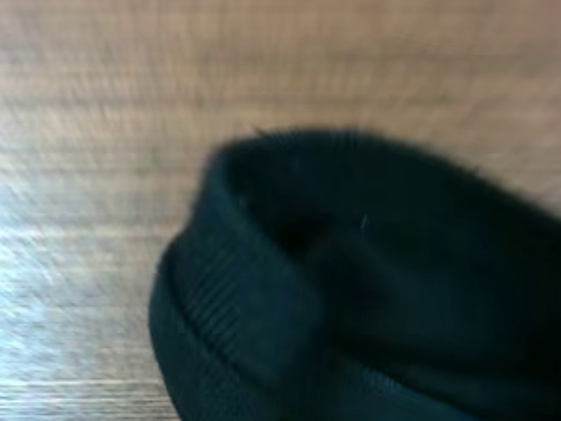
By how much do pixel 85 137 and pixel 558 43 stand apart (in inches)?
4.18

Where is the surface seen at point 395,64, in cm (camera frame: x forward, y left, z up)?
(13.8, -2.5, 3.2)

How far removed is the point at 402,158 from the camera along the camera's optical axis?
13.2 cm

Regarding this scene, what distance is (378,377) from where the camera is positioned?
0.122m

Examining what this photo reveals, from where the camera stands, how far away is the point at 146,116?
0.133 m

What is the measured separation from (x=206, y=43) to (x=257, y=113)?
19mm

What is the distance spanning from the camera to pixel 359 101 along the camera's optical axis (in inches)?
5.36

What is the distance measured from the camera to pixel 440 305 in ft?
0.412

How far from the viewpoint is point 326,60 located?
137 millimetres

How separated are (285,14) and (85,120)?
0.050 metres

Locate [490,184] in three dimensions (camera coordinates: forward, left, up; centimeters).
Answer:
(13.4, -4.5, 0.5)

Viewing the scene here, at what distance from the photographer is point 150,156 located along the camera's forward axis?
13.2 centimetres

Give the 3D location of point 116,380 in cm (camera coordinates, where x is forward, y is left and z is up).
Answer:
(12.4, 3.5, -3.6)

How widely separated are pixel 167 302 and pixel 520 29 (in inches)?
3.86

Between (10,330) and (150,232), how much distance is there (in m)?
0.037

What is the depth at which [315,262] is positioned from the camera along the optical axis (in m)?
0.124

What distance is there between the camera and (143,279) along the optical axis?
0.420ft

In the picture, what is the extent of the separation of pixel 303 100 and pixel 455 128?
3.4 cm
